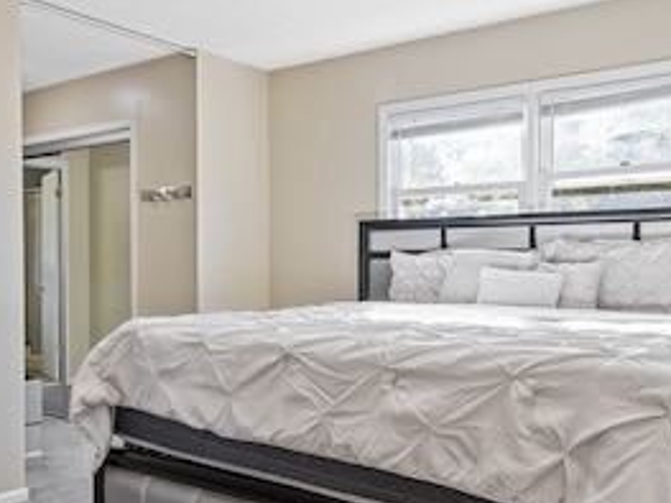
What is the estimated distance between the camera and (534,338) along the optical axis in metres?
2.29

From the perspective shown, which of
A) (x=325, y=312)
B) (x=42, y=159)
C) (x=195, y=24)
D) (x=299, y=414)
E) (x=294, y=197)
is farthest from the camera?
(x=42, y=159)

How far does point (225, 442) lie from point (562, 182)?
272 cm

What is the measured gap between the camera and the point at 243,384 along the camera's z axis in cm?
239

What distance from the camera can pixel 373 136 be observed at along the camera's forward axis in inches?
198

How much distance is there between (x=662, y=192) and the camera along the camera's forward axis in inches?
162

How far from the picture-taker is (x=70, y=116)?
5.58 metres

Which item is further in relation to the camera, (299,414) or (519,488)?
(299,414)

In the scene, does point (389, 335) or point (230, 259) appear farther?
point (230, 259)

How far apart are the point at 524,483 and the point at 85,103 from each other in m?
4.68

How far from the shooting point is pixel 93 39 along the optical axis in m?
4.56

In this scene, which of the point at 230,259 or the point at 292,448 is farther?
the point at 230,259

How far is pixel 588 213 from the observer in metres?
4.17

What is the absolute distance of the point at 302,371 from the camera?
2.27 meters

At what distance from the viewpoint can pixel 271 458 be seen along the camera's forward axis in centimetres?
235

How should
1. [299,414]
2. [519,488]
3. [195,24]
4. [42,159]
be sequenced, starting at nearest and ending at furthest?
1. [519,488]
2. [299,414]
3. [195,24]
4. [42,159]

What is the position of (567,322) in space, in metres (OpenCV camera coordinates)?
(0.86, 0.28, 2.97)

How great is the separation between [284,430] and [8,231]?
2.08 meters

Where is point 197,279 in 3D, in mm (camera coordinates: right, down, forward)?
(-943, 196, 4862)

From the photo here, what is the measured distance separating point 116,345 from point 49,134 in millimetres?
3489

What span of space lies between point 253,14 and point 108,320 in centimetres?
336

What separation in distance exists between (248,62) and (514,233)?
2.20m

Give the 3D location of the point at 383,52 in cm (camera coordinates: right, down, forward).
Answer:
(28, -128, 501)
